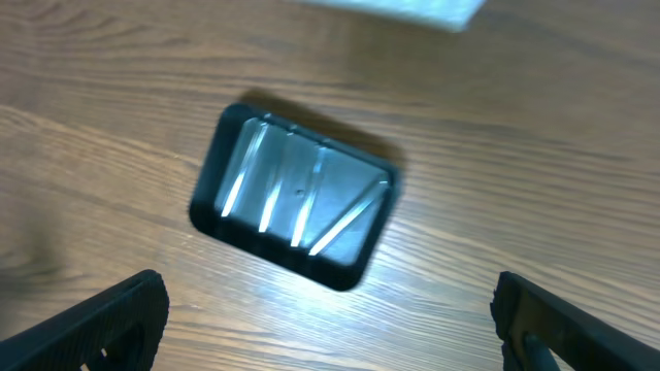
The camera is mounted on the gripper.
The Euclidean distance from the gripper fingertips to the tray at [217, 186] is eleven inches.
